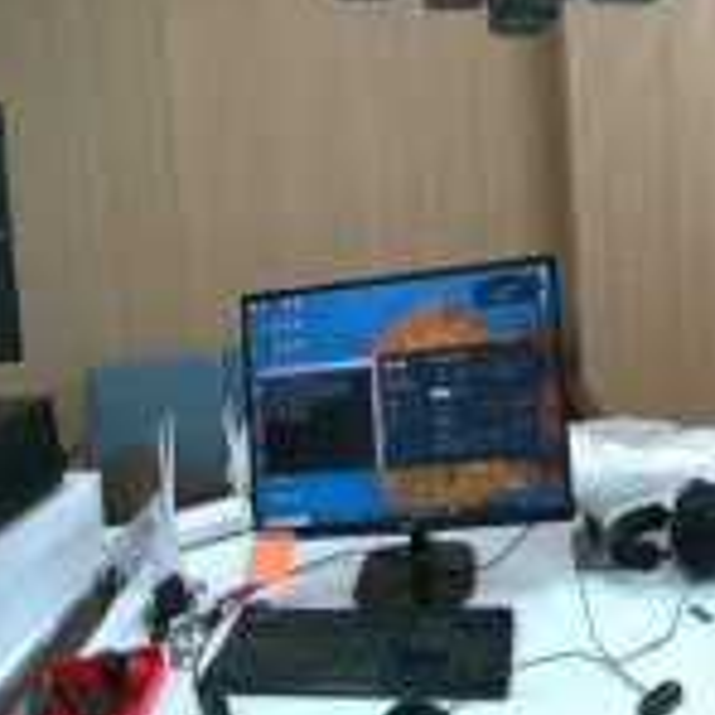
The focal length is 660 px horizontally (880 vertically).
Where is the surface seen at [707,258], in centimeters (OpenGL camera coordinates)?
(137.5, 29.0, -246.8)

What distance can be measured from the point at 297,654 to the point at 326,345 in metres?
0.375

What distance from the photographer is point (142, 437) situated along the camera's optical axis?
8.946ft

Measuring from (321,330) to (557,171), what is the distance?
187.6 centimetres

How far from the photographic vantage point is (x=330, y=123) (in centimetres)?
275.6

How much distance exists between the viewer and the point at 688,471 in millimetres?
1127

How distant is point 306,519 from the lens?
46.21 inches

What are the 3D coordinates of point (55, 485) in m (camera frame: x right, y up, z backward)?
(-0.585, -0.185, -1.362)

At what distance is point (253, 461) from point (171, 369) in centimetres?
160.4

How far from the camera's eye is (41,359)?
118.04 inches

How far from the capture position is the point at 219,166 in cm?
282.0

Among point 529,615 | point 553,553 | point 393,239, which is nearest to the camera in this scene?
point 529,615

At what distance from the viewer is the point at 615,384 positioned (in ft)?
8.354

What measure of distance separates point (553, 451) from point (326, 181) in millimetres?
1904

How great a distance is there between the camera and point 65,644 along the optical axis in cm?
126.6

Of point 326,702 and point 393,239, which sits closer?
point 326,702

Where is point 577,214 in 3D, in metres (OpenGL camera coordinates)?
(0.854, 0.417, -2.485)

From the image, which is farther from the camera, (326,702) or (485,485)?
(485,485)

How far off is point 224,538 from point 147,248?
1689 mm

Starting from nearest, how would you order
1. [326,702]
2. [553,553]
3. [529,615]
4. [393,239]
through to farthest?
[326,702]
[529,615]
[553,553]
[393,239]

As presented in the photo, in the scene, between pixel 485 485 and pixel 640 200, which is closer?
pixel 485 485

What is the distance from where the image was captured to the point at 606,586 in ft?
3.435

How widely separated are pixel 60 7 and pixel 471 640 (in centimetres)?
271.4
